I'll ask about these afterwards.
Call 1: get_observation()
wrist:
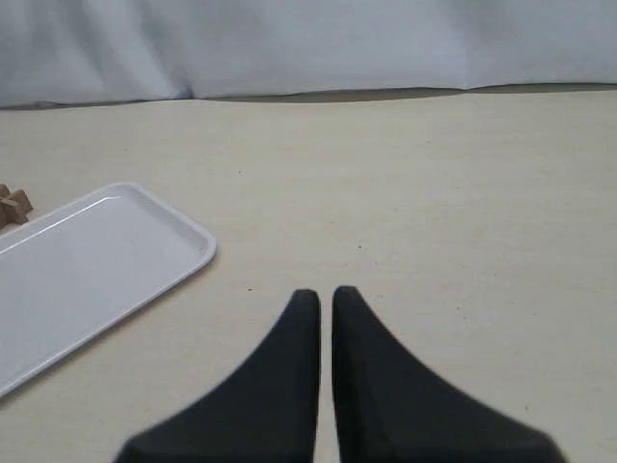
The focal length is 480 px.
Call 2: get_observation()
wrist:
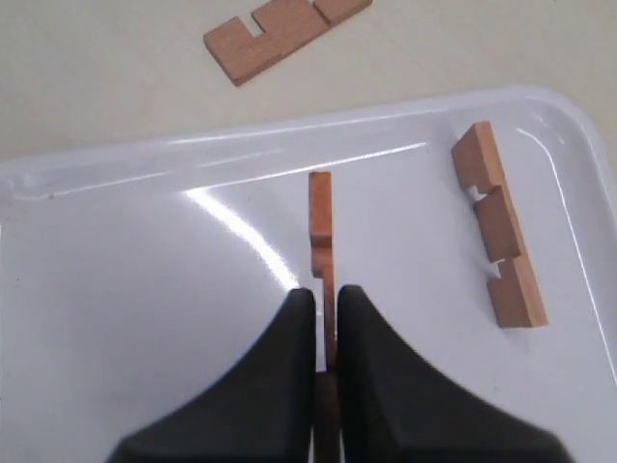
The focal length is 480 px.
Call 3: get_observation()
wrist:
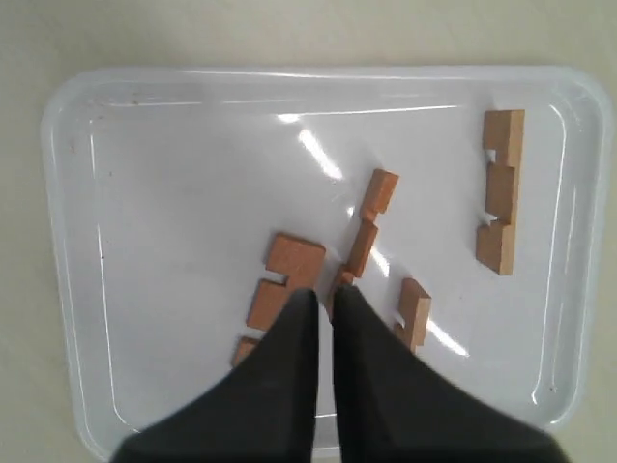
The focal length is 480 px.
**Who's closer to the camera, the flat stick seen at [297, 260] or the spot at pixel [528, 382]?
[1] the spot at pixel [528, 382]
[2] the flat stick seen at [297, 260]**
2

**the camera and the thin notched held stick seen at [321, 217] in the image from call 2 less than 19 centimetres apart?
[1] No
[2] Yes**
2

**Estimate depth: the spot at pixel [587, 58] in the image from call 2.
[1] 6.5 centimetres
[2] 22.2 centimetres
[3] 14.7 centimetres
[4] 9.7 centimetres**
2

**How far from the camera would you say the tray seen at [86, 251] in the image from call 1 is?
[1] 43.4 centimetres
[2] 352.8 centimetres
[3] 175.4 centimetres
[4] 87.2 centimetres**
1

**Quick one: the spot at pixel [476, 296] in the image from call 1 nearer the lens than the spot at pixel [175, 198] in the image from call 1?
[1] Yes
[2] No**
1

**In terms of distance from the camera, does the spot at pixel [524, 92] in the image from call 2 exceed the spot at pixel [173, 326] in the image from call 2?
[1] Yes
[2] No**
1

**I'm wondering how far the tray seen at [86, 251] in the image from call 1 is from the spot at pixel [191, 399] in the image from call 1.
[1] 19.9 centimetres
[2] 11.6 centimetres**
1

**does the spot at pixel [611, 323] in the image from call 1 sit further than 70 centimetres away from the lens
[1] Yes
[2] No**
2

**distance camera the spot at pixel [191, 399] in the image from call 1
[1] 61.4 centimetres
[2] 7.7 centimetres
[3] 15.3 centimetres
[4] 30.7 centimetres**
4

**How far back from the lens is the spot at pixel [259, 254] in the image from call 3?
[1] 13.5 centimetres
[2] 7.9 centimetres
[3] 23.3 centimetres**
3

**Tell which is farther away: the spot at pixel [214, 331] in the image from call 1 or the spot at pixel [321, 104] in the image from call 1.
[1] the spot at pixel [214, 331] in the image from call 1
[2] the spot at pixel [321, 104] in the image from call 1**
2

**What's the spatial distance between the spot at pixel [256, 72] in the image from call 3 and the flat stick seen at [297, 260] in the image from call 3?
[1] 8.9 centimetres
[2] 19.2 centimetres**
1

